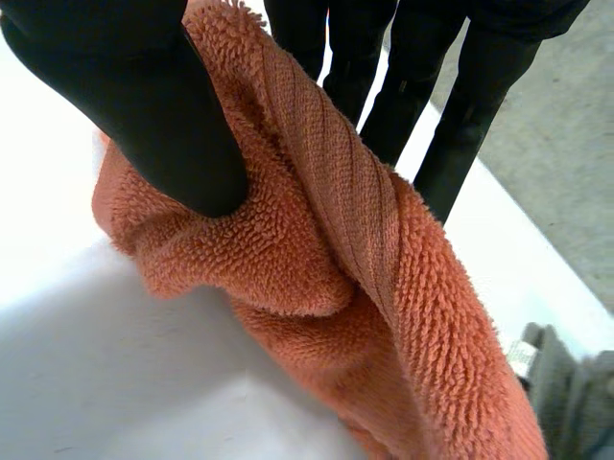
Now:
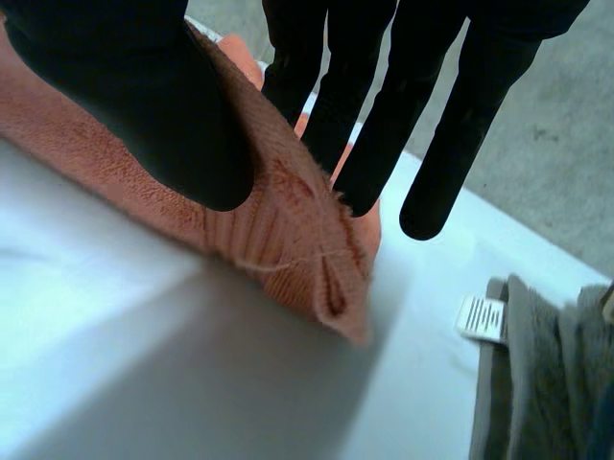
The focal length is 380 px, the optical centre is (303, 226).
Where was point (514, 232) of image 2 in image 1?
[556, 277]
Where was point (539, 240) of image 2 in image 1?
[576, 288]
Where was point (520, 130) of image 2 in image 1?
[598, 189]
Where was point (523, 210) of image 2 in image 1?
[572, 258]
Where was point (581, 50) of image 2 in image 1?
out of view
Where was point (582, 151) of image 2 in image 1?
out of view
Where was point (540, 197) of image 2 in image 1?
[592, 252]
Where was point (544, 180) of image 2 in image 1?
[602, 239]
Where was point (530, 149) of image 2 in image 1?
[600, 208]
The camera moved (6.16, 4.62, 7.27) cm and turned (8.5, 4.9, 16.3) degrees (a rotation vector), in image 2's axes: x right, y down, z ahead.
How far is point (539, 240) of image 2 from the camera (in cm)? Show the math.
Match in image 1: (576, 288)
Lens distortion: small
With the camera's turn undone = (576, 288) rotated by (-8.5, -4.9, -16.3) degrees = (548, 269)
Parallax in y = 269 - 240 = 29 px
Pixels from centre = 269 - 226 = 43 px
Depth = (focal length · move down - pixels from centre · move ahead) / parallax = (380 · 4.62 - 43 · 7.27) / 29 = (1755.6 - 312.61) / 29 = 1442.99 / 29 = 49.8 cm
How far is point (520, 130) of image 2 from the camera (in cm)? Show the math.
Match in image 1: (598, 189)
Lens distortion: small
With the camera's turn undone = (598, 189) rotated by (-8.5, -4.9, -16.3) degrees = (532, 174)
Parallax in y = 174 - 130 = 44 px
Pixels from centre = 174 - 226 = -52 px
Depth = (focal length · move down - pixels from centre · move ahead) / parallax = (380 · 4.62 - (-52) · 7.27) / 44 = (1755.6 - (-378.04)) / 44 = 2133.64 / 44 = 48.5 cm
